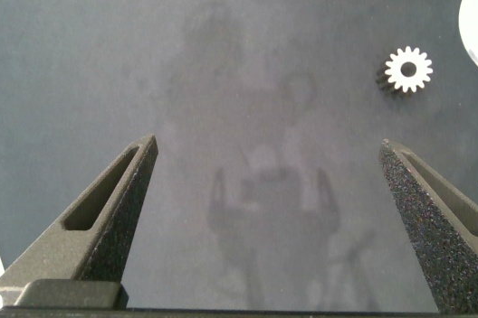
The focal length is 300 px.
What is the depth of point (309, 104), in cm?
30.3
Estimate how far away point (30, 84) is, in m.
0.325
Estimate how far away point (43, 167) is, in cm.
32.2
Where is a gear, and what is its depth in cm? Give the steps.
Location: (403, 74)
Edge pixels: (389, 60), (424, 86)
Apparent size = √((424 - 389)² + (86 - 60)²) = 44 px
Real size ≈ 4.0 cm
Depth = focal length × real size / apparent size = 300 × 4.0 / 44 = 27.3 cm
